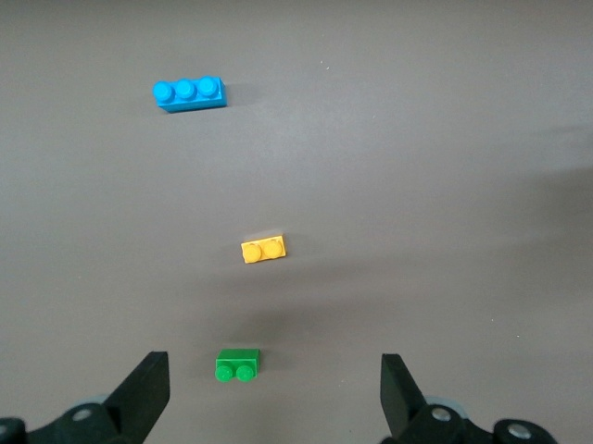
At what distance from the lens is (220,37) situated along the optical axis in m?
0.538

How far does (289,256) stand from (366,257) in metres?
0.124

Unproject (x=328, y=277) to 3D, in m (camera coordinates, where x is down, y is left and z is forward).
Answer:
(0.084, -0.047, 0.583)

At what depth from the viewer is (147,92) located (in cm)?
54.7

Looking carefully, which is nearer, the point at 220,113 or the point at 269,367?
the point at 220,113

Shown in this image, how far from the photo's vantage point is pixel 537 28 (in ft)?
1.764

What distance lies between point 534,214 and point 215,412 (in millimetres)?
621

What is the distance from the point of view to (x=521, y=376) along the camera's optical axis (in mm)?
604

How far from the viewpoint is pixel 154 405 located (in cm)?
14.6

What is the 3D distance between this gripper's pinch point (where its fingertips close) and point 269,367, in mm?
472

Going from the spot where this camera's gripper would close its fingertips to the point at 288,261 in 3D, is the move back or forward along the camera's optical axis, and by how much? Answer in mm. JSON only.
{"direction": "forward", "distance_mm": 415}

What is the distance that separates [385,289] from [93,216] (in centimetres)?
48.5

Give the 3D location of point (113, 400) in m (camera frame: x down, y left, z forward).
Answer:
(0.057, 0.061, 0.116)

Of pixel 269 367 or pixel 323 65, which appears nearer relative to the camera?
pixel 323 65

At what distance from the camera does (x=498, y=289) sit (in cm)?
58.5

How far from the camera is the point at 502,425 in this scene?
4.03 inches

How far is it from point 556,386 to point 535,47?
0.555m

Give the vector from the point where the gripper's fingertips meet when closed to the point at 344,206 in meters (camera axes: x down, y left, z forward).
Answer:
(-0.093, -0.081, 0.405)

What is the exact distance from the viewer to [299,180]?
564mm

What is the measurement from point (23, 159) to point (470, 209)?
2.324 feet

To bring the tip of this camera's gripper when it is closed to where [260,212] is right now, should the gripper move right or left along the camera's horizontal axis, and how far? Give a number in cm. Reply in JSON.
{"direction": "left", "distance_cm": 5.1}

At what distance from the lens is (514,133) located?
1.826 ft

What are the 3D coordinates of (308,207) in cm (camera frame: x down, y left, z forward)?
(-2.9, -1.4, 56.9)

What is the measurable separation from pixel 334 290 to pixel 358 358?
12.4 centimetres

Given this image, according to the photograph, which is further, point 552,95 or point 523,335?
point 523,335
